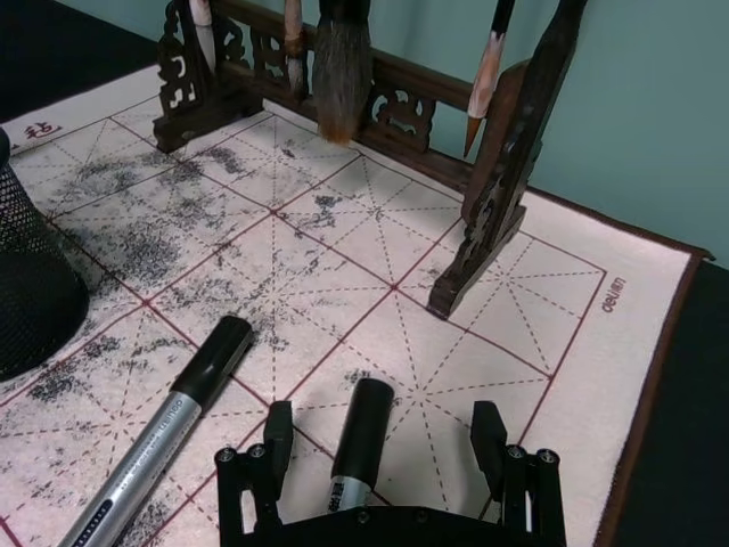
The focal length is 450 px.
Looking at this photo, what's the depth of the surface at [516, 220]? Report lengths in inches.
11.2 in, roughly.
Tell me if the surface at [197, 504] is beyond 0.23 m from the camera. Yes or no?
No.
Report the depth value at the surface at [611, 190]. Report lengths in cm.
31.7 cm, roughly.
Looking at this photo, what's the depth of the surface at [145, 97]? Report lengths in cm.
Depth: 40.3 cm.
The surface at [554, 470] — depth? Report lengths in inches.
5.0 in.
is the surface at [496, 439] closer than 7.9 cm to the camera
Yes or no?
No.
